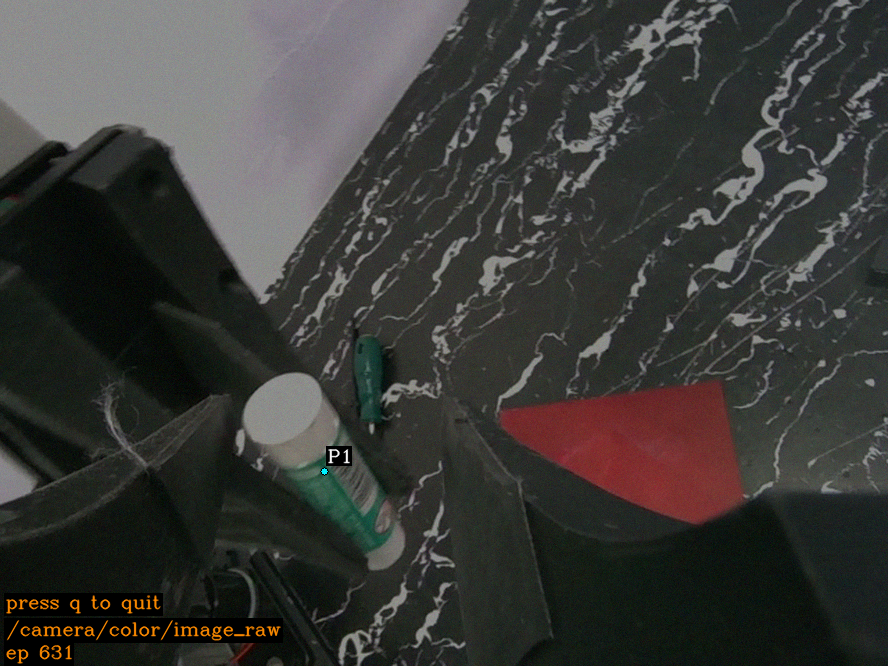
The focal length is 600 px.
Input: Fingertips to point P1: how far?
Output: 0.015 m, roughly.
